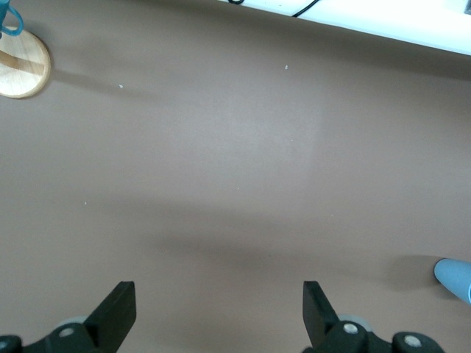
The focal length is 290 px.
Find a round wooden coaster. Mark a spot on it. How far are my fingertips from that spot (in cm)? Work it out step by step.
Where the fingertips would meet: at (219, 287), depth ≈ 16.4 cm
Round wooden coaster: at (25, 59), depth ≈ 53.3 cm
Forward = object depth - fingertip depth = 53.3 - 16.4 = 36.9 cm
Right of the fingertips ≈ -39.0 cm
Down from the fingertips ≈ -28.9 cm
Distance = √(forward² + right² + down²) = √(36.9² + (-39.0)² + (-28.9)²) = 61.0 cm
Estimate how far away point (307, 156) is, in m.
0.577
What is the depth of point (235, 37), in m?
0.550
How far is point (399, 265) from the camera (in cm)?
60.4
